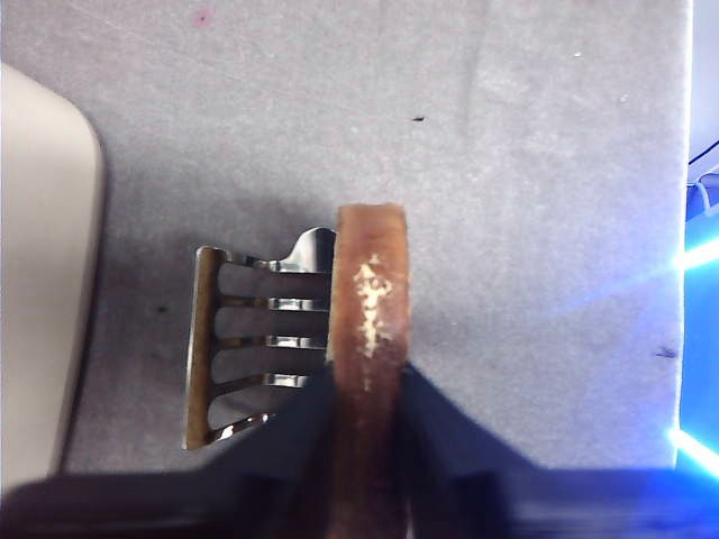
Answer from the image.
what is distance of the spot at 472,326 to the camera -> 252 mm
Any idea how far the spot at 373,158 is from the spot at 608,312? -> 138 mm
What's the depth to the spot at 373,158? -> 266 mm
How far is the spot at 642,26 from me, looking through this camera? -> 251 mm
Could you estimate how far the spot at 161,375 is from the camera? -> 272 mm
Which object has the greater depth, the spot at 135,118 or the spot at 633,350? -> The spot at 135,118
